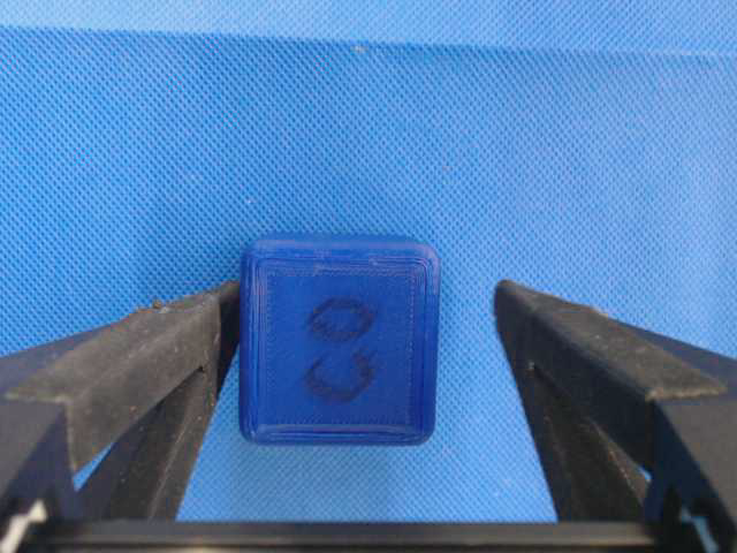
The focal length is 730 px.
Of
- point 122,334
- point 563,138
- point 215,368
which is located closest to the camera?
point 122,334

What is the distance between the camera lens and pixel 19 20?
163mm

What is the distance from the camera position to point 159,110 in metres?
0.167

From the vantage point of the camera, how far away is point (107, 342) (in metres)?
0.117

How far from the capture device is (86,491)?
12.6 centimetres

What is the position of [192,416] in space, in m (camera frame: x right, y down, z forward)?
(-0.031, 0.028, 0.140)

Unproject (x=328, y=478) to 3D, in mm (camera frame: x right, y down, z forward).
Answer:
(-6, 50, 178)

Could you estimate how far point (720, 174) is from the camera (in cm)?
17.6

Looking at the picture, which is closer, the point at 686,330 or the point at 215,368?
the point at 215,368

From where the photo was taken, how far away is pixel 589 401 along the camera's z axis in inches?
4.35

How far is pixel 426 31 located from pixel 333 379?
8.5 cm

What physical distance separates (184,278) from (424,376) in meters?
0.066

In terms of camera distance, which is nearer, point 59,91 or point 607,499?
point 607,499

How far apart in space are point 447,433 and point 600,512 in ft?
0.200

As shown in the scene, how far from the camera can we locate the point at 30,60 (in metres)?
0.164

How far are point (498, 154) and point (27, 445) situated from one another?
12.1cm

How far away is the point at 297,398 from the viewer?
135 mm

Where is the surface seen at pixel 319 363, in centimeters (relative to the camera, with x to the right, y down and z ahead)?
(-0.7, 1.7, 13.5)

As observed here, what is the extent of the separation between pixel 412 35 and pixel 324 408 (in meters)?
0.088

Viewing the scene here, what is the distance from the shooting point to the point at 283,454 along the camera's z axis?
177 millimetres

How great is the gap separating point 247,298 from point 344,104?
58mm

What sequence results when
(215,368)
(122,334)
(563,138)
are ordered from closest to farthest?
(122,334) → (215,368) → (563,138)

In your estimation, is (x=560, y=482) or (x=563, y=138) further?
(x=563, y=138)
